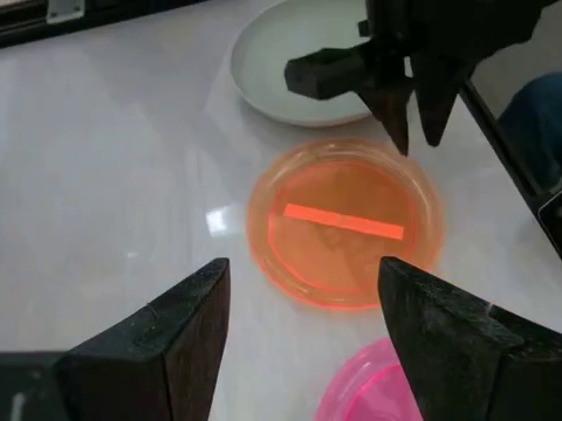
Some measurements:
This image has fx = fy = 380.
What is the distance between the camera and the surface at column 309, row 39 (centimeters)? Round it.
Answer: About 45 cm from the camera.
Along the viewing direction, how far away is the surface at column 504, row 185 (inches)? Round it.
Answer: It's 13 in away.
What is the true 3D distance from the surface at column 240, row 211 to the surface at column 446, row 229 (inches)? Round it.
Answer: Somewhere around 7 in.
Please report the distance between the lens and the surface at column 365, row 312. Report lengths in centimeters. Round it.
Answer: 29 cm from the camera.
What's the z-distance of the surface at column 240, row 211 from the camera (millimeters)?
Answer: Close to 345 mm.
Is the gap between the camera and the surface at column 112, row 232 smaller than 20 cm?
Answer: no
